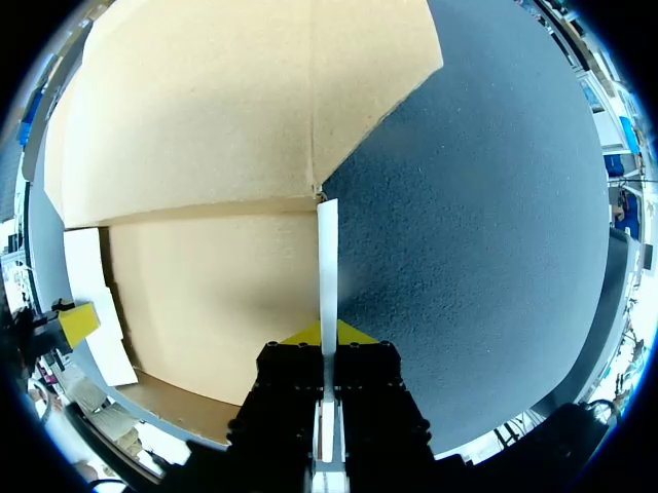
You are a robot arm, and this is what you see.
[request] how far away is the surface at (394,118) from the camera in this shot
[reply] 9 cm
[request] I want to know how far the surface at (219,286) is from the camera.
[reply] 10 cm
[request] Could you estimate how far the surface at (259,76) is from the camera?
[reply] 8 cm
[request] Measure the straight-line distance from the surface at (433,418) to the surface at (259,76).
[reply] 27 cm
